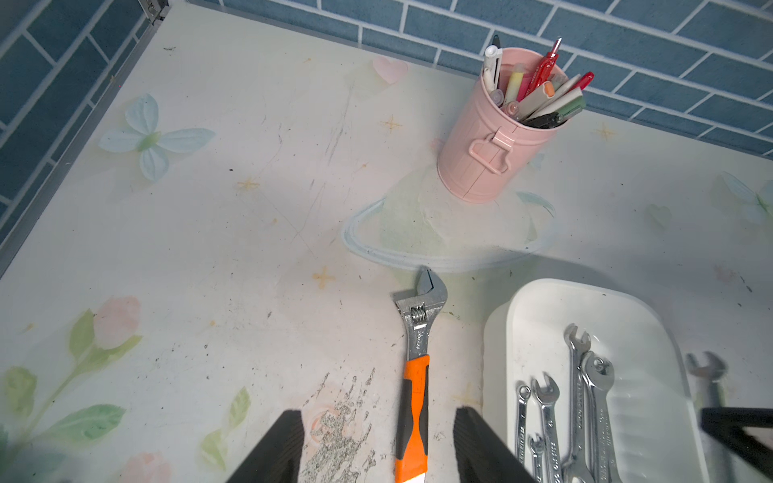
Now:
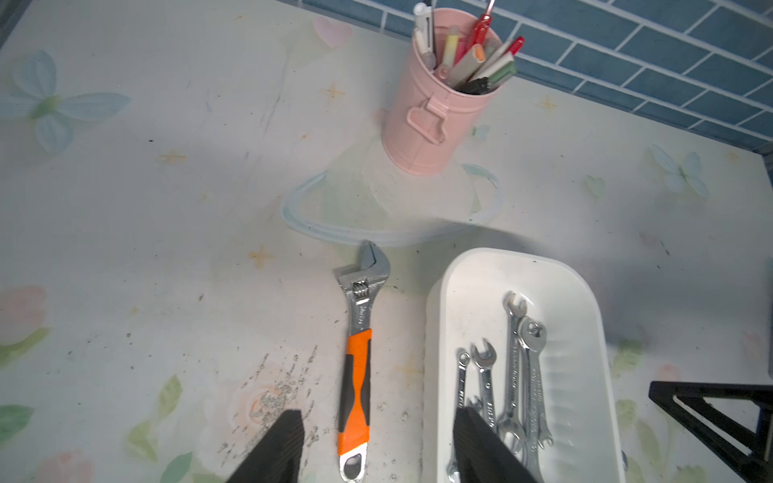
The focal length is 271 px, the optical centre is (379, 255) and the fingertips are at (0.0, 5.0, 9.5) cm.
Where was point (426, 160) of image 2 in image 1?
[483, 188]
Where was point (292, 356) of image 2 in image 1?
[351, 377]
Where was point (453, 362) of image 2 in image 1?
[513, 396]
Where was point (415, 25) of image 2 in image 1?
[484, 65]
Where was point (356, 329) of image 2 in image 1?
[414, 354]
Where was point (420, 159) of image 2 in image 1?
[477, 188]
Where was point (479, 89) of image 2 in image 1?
[549, 123]
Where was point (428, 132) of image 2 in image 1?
[491, 163]
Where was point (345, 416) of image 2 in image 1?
[403, 443]
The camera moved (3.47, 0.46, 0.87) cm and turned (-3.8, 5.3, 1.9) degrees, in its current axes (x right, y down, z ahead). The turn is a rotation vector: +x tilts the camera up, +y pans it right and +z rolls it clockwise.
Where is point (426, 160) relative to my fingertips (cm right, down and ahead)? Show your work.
Same point in image 1: (483, 188)
Lens distortion: small
Without the rotation = (483, 188) rotated by (3.8, -5.3, -1.9) degrees = (454, 168)
Disparity in x = 454 - 426 = 28 px
Pixels from centre = 454 - 379 = 75 px
Depth = (focal length * move right - pixels from centre * move ahead) / disparity = (271 * 3.47 - 75 * 0.87) / 28 = (940.37 - 65.25) / 28 = 875.12 / 28 = 31.3 cm
Right of the camera: about 5.5 cm
Down from the camera: about -10.2 cm
Offset = (right, down, depth) - fingertips = (5.5, -10.2, 31.3) - (0.0, 5.0, 9.5) = (5.5, -15.2, 21.8) cm
Between the fingers? no
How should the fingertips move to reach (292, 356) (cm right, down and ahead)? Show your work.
Same point in image 1: (351, 377)
Lens distortion: small
Without the rotation = (351, 377) rotated by (3.8, -5.3, -1.9) degrees = (330, 359)
Disparity in x = 330 - 292 = 38 px
Pixels from centre = 330 - 379 = -49 px
Depth = (focal length * move right - pixels from centre * move ahead) / disparity = (271 * 3.47 - (-49) * 0.87) / 38 = (940.37 - (-42.63)) / 38 = 983 / 38 = 25.9 cm
Right of the camera: about -8.2 cm
Down from the camera: about 9.1 cm
Offset = (right, down, depth) - fingertips = (-8.2, 9.1, 25.9) - (0.0, 5.0, 9.5) = (-8.2, 4.1, 16.4) cm
Between the fingers? no
